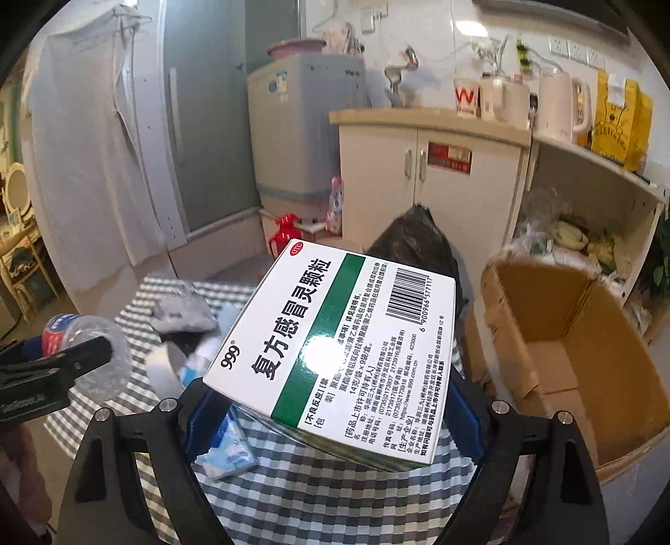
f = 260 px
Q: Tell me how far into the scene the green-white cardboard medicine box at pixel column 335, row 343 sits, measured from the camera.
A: Roughly 8.5 cm.
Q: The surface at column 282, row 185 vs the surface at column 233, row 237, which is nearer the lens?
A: Going with the surface at column 282, row 185.
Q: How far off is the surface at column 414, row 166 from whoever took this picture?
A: Close to 76.4 cm.
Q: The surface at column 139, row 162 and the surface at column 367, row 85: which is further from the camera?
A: The more distant is the surface at column 367, row 85.
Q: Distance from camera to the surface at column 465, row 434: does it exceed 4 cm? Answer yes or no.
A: yes
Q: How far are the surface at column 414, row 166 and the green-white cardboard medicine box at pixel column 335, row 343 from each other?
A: That's roughly 83.0 cm.
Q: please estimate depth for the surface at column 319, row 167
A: About 103.7 cm.
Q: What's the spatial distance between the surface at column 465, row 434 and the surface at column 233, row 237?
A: Approximately 151.1 cm.
